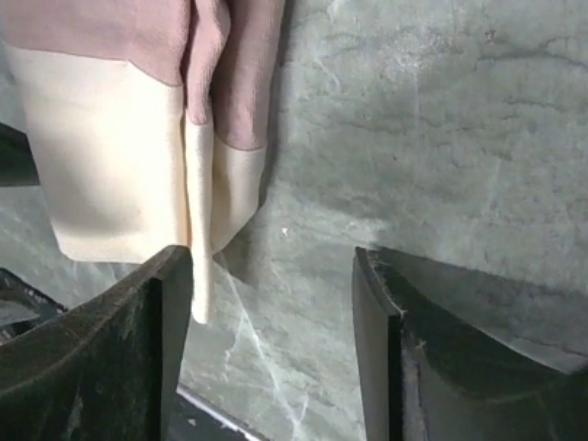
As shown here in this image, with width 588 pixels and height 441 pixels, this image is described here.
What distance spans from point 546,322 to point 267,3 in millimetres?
85

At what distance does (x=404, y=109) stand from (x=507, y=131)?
0.02 meters

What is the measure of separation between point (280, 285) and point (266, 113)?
59 mm

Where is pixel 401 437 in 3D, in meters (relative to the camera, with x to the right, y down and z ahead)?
(0.013, 0.027, 0.080)

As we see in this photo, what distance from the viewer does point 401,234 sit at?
0.461 ft

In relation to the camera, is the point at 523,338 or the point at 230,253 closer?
the point at 523,338

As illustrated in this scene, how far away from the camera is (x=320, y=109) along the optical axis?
0.14 metres

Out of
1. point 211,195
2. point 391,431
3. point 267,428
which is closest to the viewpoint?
point 391,431

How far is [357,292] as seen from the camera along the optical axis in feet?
0.42

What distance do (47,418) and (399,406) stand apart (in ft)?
0.14

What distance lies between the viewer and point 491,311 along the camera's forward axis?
13.5 centimetres

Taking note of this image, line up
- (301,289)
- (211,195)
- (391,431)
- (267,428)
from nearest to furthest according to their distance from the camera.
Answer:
(391,431)
(211,195)
(301,289)
(267,428)

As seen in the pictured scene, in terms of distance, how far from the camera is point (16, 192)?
296 mm

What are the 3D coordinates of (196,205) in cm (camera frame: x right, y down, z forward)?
(-2.4, -0.4, 15.9)

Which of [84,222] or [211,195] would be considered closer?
[211,195]

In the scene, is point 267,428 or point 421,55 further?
point 267,428

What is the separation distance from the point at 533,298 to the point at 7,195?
26.2 cm

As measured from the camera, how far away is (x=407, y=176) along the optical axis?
130mm

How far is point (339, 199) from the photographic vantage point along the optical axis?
148 mm

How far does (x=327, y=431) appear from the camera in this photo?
212 mm

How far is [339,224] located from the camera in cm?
15.3

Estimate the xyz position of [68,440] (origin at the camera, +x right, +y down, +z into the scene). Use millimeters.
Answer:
(-25, 24, 70)

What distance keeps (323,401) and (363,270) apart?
8.9cm
